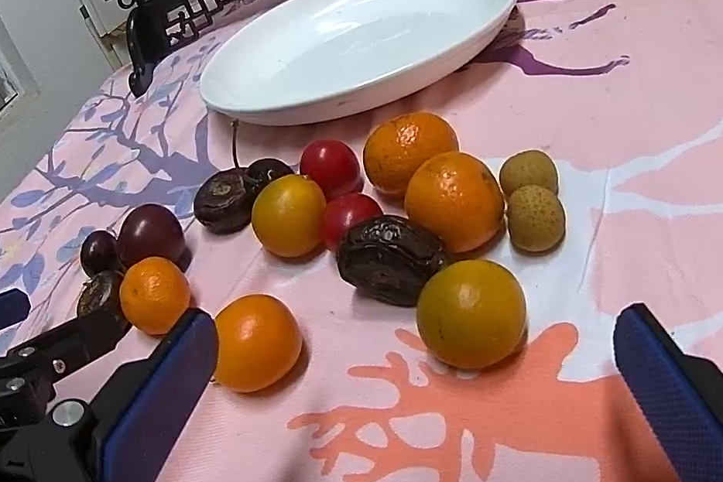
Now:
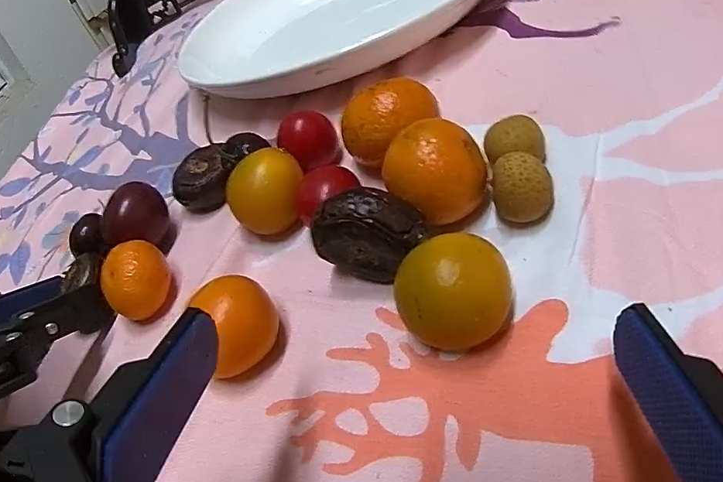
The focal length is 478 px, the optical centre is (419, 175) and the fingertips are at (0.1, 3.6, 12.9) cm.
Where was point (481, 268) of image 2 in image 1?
[499, 292]
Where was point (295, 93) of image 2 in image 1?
[317, 121]
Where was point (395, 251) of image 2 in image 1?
[417, 275]
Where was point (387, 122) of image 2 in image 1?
[409, 154]
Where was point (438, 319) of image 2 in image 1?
[458, 339]
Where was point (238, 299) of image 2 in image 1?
[263, 317]
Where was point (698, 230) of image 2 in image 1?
[699, 259]
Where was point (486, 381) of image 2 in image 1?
[500, 398]
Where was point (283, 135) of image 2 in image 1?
[306, 163]
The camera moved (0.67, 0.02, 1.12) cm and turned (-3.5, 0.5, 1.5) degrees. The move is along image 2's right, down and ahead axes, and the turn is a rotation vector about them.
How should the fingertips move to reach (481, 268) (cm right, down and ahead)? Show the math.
Match in image 1: (499, 292)
Lens distortion: too large to triangulate
Depth by eye ≈ 13.6 cm
Right of the camera = (x - centre x) · depth / focal length = (481 - 419) · 13.6 / 478 = 1.8 cm
Down from the camera = (y - centre y) · depth / focal length = (268 - 175) · 13.6 / 478 = 2.6 cm
From the fingertips = (right, down, depth) - fingertips = (1.8, 2.6, 13.6) - (0.1, 3.6, 12.9) = (1.7, -1.0, 0.7) cm
If I closed now, would that point be between the fingertips? maybe
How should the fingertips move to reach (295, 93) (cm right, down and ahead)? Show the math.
Match in image 1: (317, 121)
Lens distortion: too large to triangulate
Depth by eye ≈ 26.5 cm
Right of the camera ≈ -7.1 cm
Down from the camera ≈ -4.7 cm
From the fingertips = (right, down, depth) - fingertips = (-7.1, -4.7, 26.5) - (0.1, 3.6, 12.9) = (-7.2, -8.3, 13.6) cm
If I closed now, would that point be between the fingertips? no
